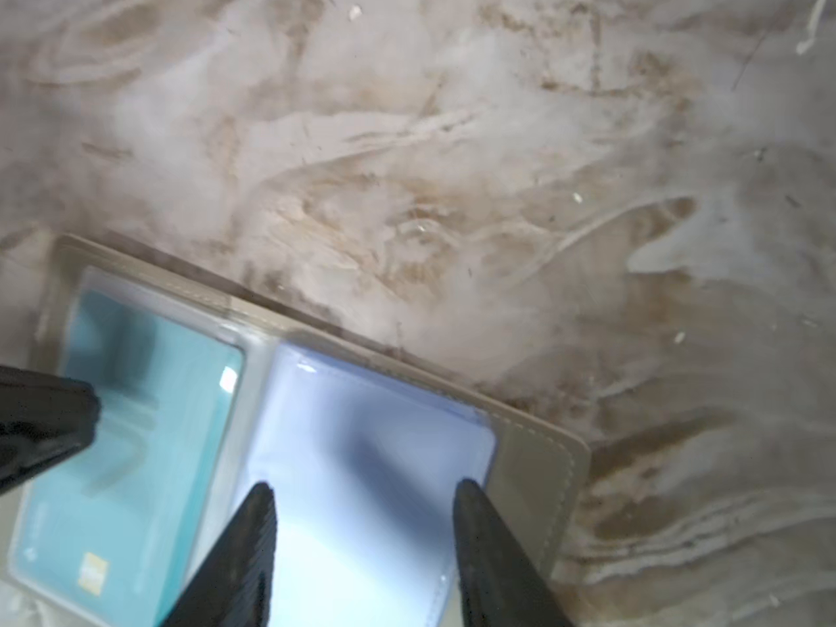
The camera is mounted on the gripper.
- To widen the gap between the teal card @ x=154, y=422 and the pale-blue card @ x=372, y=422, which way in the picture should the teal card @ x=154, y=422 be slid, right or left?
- left
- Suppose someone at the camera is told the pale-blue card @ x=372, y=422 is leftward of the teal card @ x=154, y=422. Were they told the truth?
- no
